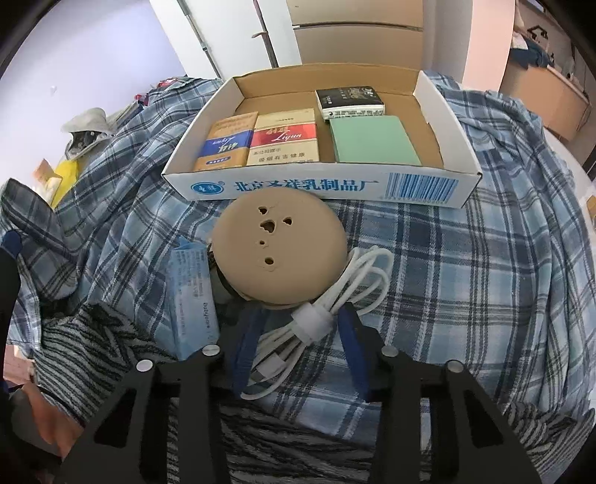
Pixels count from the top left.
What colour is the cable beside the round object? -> The cable is white.
what depth is the point at (x=342, y=54) at
Reply in plain English. -> The point at (x=342, y=54) sits 67.7 centimeters from the camera.
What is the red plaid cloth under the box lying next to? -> The plaid cloth is blue, not red; striped cloth lies next to it.
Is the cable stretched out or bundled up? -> Bundled up
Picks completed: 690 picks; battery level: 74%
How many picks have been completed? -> 690 picks have been completed.
Distance from the round tan disc at (x=279, y=246) to the blue plaid shirt at (x=484, y=260)? Reply in plain English. -> The 3D distance between the blue plaid shirt at (x=484, y=260) and the round tan disc at (x=279, y=246) comes to 14.7 centimeters.
Depth check: which is nearer the camera, the round tan disc at (x=279, y=246) or the open cardboard box at (x=316, y=186)? Reply in plain English. -> Looking at the round tan disc at (x=279, y=246) and the open cardboard box at (x=316, y=186), the camera sits closer to the round tan disc.
which one closer to camera, the point at (x=105, y=259) or the blue tissue pack at (x=190, y=298)? Reply in plain English. -> Depth-wise, of the point at (x=105, y=259) and the blue tissue pack at (x=190, y=298), the nearer is the blue tissue pack at (x=190, y=298).
